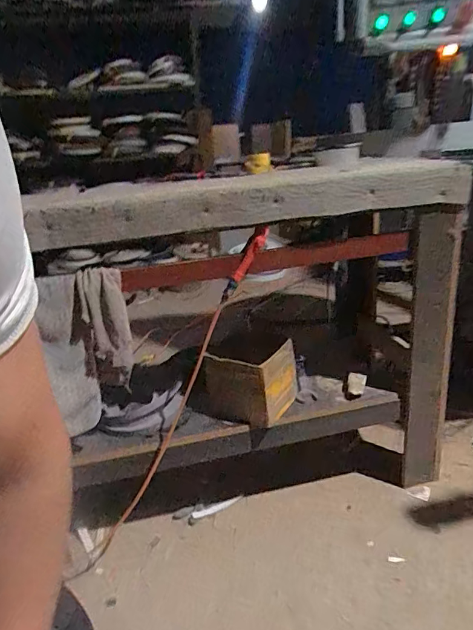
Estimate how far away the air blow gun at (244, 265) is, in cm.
103.5
